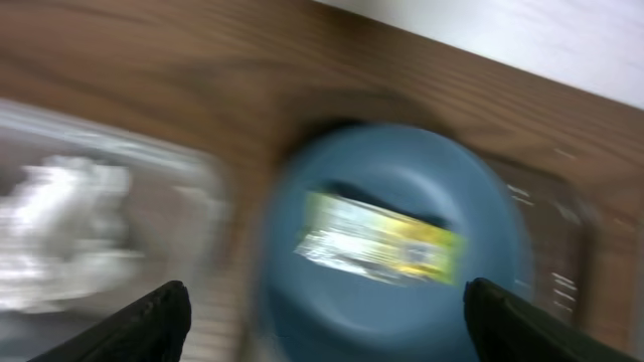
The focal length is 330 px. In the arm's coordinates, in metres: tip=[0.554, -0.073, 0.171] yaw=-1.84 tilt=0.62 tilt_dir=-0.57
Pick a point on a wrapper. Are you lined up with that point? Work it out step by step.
Wrapper: at (382, 236)
Spot straight below the gripper: (281, 252)
Offset right in the picture ≈ 0.078 m
Offset up in the picture ≈ 0.011 m
Picture right, in the arm's axes = (cos(yaw), sin(yaw)) = (cos(-1.84), sin(-1.84)) = (-0.266, -0.964)
Picture up, in the arm's axes = (-sin(yaw), cos(yaw)) = (0.964, -0.266)
Move = offset right × picture right + offset up × picture up = 0.078 × (-0.266, -0.964) + 0.011 × (0.964, -0.266) = (-0.010, -0.078) m
New position = tip + move = (0.554, -0.073) + (-0.010, -0.078) = (0.544, -0.151) m
Distance to move = √((-0.010)² + (-0.078)²) = 0.079 m
Lined up (within 0.02 m)? 0.079 ≥ 0.02, so no
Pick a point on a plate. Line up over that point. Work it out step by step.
Plate: at (404, 292)
Spot straight below the gripper: (281, 252)
Offset right in the picture ≈ 0.106 m
Offset up in the picture ≈ -0.036 m
Picture right, in the arm's axes = (cos(yaw), sin(yaw)) = (cos(-1.84), sin(-1.84)) = (-0.266, -0.964)
Picture up, in the arm's axes = (-sin(yaw), cos(yaw)) = (0.964, -0.266)
Move = offset right × picture right + offset up × picture up = 0.106 × (-0.266, -0.964) + (-0.036) × (0.964, -0.266) = (-0.063, -0.093) m
New position = tip + move = (0.554, -0.073) + (-0.063, -0.093) = (0.491, -0.166) m
Distance to move = √((-0.063)² + (-0.093)²) = 0.112 m
Lined up to begin with (within 0.02 m)? 0.112 ≥ 0.02, so no
